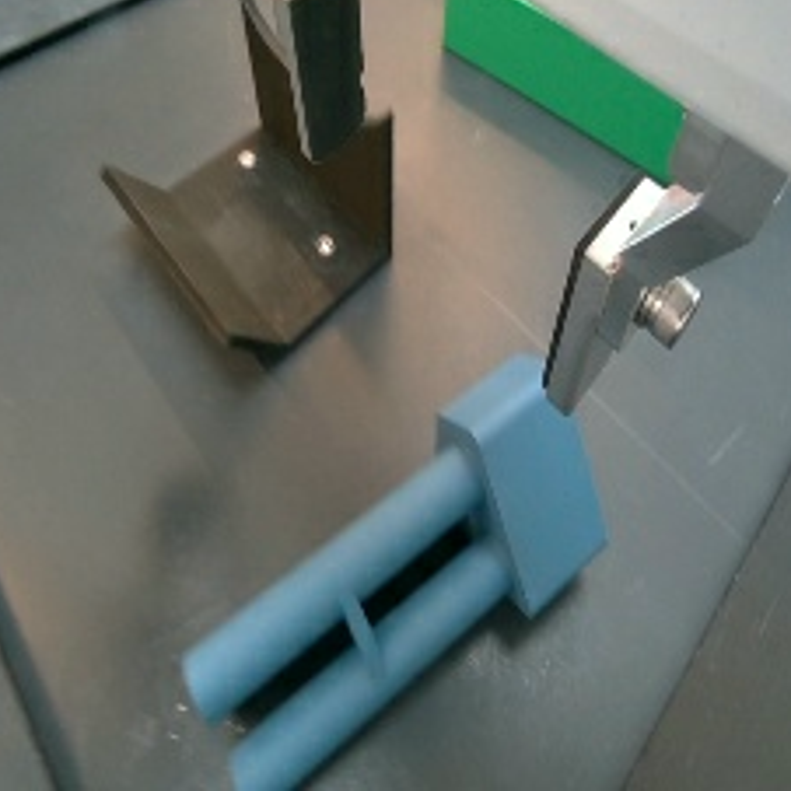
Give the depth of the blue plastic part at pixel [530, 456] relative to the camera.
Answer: Around 201 mm.
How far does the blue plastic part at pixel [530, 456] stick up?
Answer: Around 66 mm.
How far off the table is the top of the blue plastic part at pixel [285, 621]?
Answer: Around 53 mm.
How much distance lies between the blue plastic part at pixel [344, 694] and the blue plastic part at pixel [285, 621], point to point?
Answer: Around 31 mm.
